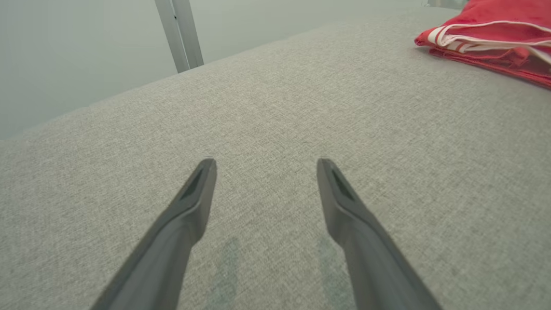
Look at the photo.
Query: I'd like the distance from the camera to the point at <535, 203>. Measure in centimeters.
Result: Approximately 14.7 cm.
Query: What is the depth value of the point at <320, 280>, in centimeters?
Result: 11.6 cm.
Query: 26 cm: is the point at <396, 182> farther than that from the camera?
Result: No
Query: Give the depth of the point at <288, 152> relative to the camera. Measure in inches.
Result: 7.0 in.
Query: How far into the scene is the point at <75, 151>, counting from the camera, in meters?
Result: 0.193 m.
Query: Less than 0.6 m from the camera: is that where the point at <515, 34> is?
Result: Yes
